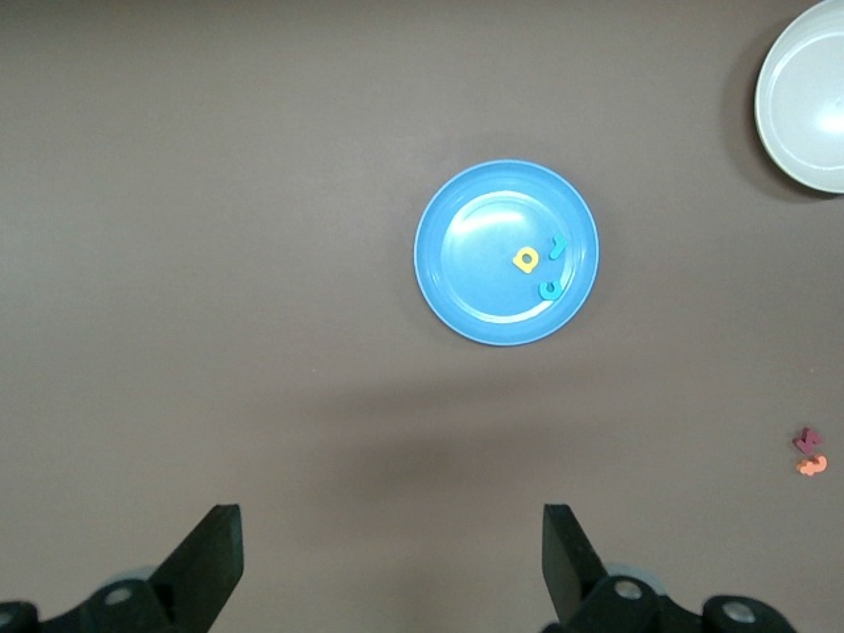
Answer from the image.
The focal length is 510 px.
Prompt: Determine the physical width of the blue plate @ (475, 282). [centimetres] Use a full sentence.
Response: The blue plate @ (475, 282) is roughly 19.9cm across.

